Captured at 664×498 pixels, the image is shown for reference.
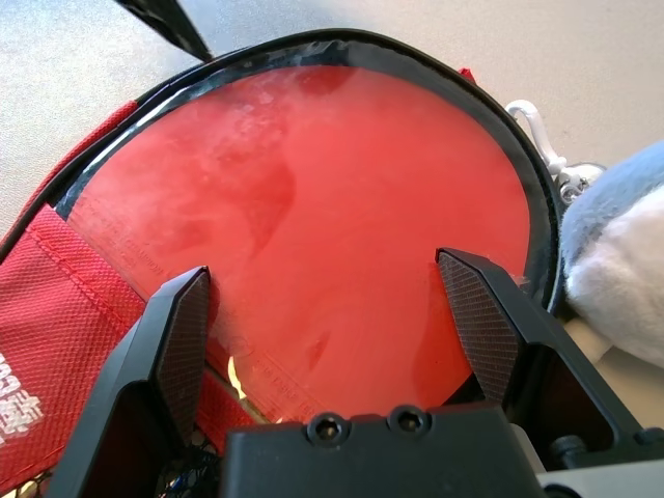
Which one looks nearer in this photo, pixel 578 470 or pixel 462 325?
pixel 578 470

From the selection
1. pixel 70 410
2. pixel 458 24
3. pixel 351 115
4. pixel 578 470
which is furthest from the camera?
pixel 458 24

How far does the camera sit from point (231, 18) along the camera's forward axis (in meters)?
0.21

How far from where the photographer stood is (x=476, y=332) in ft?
0.34

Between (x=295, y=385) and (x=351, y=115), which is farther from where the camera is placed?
(x=351, y=115)

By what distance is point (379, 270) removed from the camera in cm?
13.0

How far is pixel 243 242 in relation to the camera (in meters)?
0.13

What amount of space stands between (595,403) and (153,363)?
80 millimetres

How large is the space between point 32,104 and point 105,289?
11.2 cm

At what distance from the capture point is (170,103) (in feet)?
0.51

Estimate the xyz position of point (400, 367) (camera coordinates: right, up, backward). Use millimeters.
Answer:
(21, -34, -117)

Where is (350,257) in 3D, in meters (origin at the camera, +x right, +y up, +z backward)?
(0.008, -0.003, -0.131)

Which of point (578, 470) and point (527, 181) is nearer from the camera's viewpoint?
point (578, 470)

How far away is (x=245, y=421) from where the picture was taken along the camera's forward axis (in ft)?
0.34

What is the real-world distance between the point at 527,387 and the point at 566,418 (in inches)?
0.40

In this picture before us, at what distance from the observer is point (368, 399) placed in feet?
0.37

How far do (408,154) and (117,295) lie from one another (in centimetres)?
10.8

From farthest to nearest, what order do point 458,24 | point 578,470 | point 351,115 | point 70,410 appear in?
point 458,24 > point 351,115 > point 70,410 > point 578,470

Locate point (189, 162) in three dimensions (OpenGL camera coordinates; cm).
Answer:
(-4.9, 3.1, -14.5)

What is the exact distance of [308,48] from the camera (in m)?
0.17

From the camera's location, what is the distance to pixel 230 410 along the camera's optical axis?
4.19 inches

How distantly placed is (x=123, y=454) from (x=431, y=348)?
0.270ft

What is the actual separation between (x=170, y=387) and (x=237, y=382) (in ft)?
0.10
